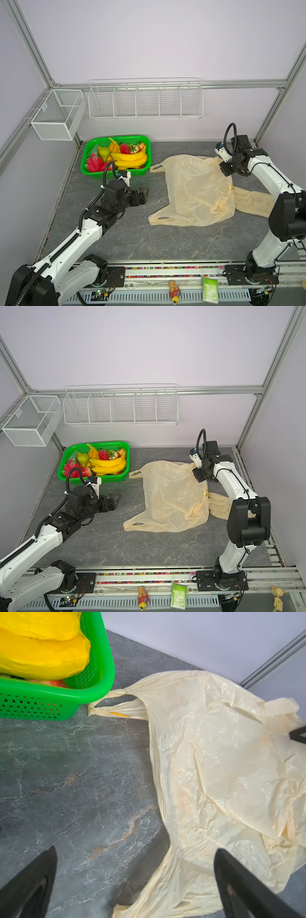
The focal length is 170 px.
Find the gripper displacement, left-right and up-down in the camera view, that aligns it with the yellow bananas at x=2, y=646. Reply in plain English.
4.9 inches to the left and 4.2 inches up.
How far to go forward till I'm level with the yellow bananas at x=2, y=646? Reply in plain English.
Something like 5.6 inches.
